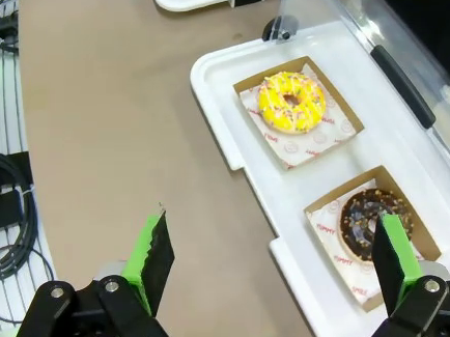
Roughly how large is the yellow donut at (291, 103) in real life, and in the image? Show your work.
Actual size ≈ 9.1 cm
Edges: (259, 102), (325, 102)
Size in the image = 325 − 259 = 66 px
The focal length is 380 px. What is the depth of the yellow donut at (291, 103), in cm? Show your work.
Depth = focal length × actual size / size in the image = 380 × 9.1 / 66 = 52.4 cm
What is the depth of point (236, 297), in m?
0.40
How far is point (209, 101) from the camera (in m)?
0.50
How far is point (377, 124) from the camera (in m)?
0.54
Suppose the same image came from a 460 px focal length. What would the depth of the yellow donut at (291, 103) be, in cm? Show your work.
Depth = focal length × actual size / size in the image = 460 × 9.1 / 66 = 63.4 cm
